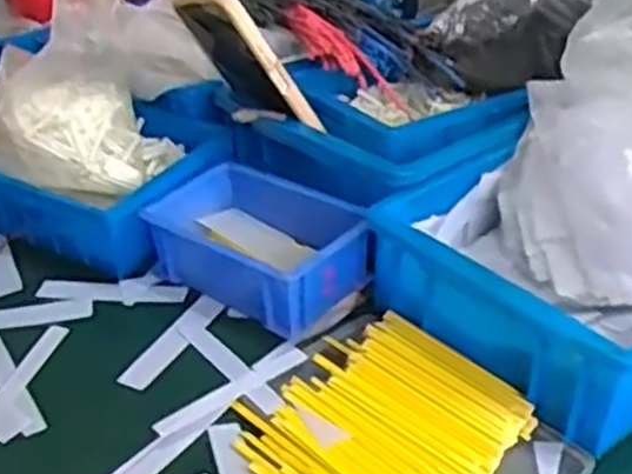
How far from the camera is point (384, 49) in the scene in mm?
759

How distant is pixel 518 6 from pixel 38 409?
0.454 m

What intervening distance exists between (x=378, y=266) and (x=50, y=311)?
0.777ft

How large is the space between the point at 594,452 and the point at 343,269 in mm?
200

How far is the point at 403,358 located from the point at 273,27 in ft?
1.148

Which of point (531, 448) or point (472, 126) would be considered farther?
point (472, 126)

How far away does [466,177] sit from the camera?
65.1 cm

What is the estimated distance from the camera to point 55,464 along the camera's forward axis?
517 millimetres

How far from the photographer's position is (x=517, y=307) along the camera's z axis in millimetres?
526

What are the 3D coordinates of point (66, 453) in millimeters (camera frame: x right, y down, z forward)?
(-147, 128, 526)

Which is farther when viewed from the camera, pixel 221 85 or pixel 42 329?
pixel 221 85

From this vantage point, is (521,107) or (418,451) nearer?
(418,451)

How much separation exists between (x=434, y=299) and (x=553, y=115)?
0.166 meters

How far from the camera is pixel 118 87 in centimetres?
73.6

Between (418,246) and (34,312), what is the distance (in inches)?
10.97

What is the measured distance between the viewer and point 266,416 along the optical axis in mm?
553

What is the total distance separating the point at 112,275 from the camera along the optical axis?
2.217ft

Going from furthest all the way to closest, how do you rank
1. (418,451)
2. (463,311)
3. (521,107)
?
1. (521,107)
2. (463,311)
3. (418,451)

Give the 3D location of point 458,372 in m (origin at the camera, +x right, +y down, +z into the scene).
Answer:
(0.087, 0.083, 0.566)

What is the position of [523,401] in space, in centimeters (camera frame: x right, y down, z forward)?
(12.1, 9.7, 54.5)

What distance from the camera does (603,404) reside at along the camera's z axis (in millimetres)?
508

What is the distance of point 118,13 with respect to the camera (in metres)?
0.738

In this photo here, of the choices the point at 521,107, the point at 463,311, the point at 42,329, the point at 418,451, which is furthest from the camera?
the point at 521,107
